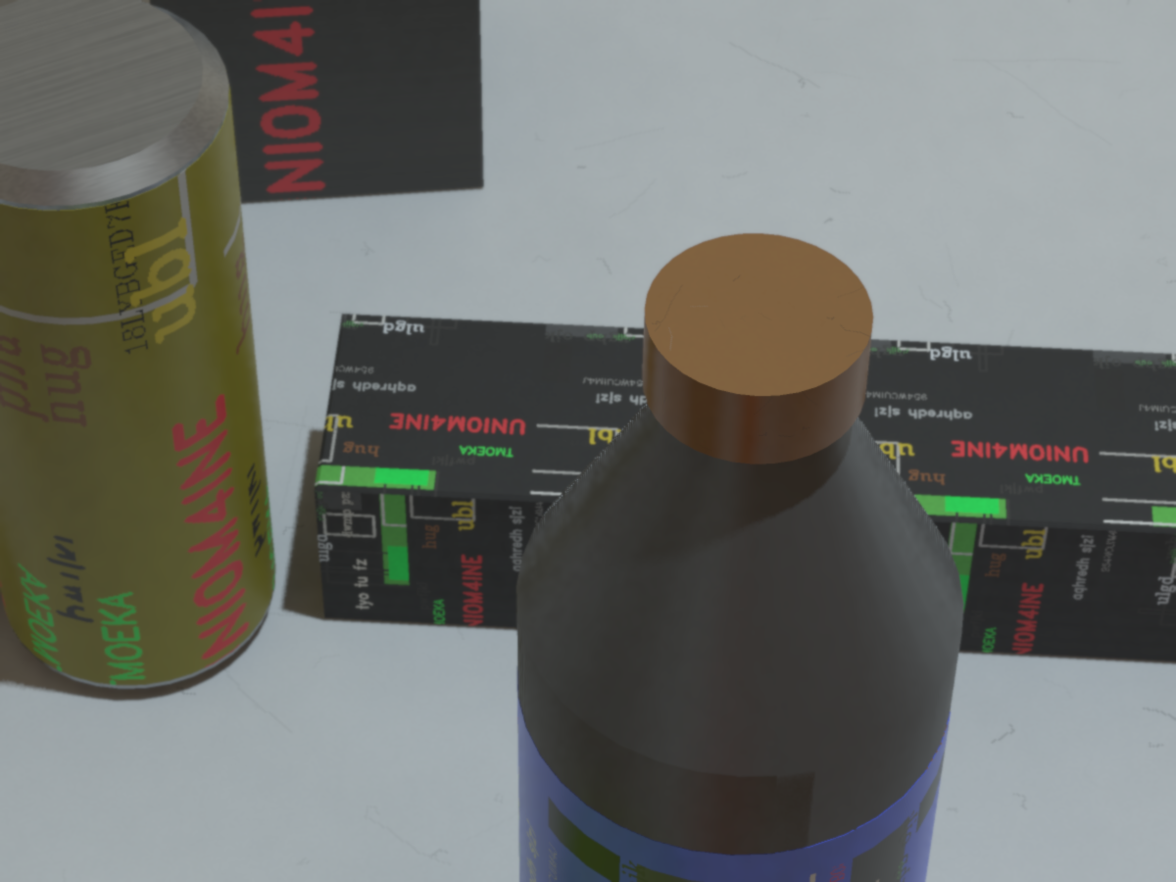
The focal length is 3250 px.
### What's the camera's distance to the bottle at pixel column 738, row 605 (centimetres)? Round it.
44 centimetres

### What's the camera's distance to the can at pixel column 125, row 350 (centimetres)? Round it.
55 centimetres

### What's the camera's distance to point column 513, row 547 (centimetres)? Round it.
61 centimetres

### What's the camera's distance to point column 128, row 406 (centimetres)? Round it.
56 centimetres

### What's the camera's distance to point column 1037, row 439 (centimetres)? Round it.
62 centimetres

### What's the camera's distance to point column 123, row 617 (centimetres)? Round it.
60 centimetres

